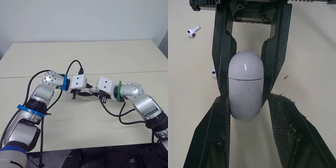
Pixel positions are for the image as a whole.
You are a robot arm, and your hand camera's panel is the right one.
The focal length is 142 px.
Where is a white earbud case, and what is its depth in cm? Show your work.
Location: (246, 90)
Edges: (246, 51), (246, 119)
Apparent size = 119 − 51 = 68 px
Real size ≈ 4.3 cm
Distance from the camera = focal length × real size ÷ apparent size = 142 × 4.3 ÷ 68 = 9.0 cm
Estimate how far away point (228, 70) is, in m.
0.10
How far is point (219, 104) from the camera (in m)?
0.07
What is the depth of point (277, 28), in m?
0.10
